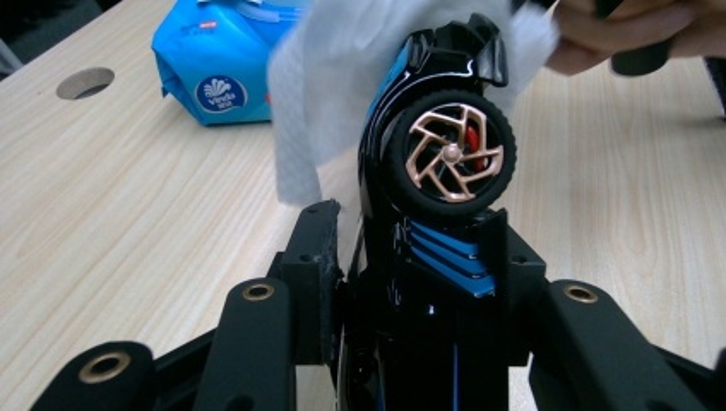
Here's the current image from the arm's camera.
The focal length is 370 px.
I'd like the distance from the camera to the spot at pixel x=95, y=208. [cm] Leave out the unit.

25

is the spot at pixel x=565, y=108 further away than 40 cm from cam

no

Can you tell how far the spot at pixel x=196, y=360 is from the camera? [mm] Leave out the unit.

66

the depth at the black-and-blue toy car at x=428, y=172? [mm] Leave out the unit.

78

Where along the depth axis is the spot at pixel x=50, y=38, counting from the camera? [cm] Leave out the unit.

195

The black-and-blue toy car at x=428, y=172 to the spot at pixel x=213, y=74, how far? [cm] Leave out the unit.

22

